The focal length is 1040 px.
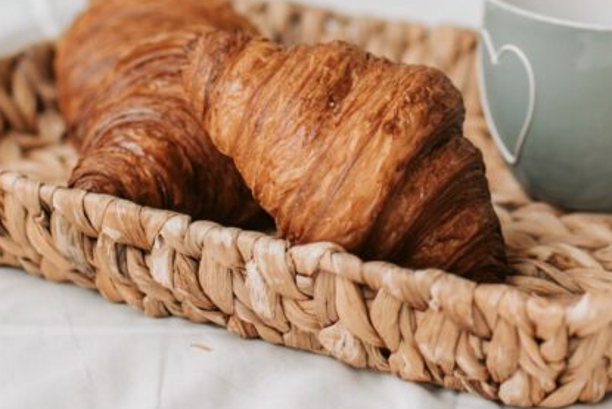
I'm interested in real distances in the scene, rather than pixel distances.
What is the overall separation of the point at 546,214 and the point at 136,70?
228 millimetres

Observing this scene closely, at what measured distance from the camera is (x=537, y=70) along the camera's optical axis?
1.68 ft

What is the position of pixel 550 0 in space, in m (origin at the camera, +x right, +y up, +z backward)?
(0.14, 0.12, -0.59)

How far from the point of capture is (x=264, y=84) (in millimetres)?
450

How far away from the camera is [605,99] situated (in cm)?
50

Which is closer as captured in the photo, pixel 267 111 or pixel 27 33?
pixel 267 111

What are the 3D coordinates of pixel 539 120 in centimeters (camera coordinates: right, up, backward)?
(12, 4, -52)

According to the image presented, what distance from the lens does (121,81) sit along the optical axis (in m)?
0.55

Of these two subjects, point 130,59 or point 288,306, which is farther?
point 130,59

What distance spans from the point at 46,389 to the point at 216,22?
0.25 m

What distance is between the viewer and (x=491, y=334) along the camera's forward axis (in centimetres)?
38

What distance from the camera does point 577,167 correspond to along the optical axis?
52 cm

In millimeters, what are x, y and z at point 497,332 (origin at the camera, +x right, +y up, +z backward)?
(70, -47, -377)

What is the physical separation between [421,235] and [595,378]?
0.31 ft

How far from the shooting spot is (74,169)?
1.63 ft

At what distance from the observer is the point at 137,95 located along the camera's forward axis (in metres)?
0.53

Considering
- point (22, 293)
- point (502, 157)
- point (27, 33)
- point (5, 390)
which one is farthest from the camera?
point (27, 33)

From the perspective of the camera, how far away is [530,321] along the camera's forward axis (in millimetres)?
366

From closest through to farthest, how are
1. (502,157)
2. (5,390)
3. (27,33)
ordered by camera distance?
(5,390)
(502,157)
(27,33)

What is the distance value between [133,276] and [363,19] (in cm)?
30

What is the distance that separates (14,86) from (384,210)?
1.08 ft

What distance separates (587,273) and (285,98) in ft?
0.53
